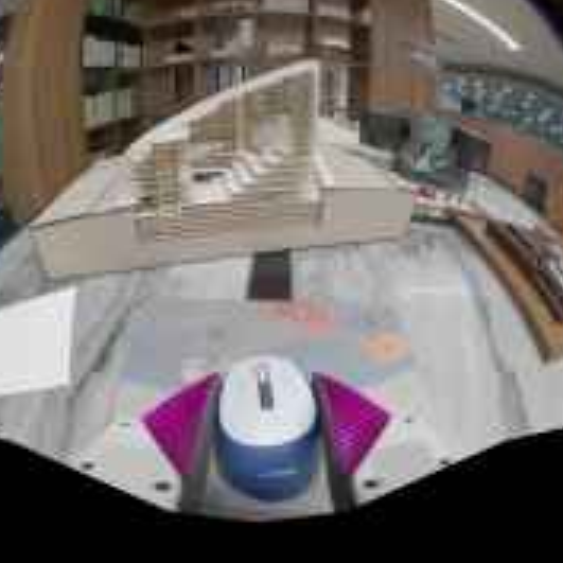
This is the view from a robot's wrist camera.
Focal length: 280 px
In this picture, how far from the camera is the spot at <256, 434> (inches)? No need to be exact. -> 4 inches.
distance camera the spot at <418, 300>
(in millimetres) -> 306 millimetres.
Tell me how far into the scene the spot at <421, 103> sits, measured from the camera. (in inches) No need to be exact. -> 81 inches.
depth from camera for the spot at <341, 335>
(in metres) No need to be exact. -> 0.26 metres.
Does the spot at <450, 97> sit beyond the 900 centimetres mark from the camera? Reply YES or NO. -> NO.
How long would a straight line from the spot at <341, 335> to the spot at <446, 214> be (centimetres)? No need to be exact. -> 47 centimetres.
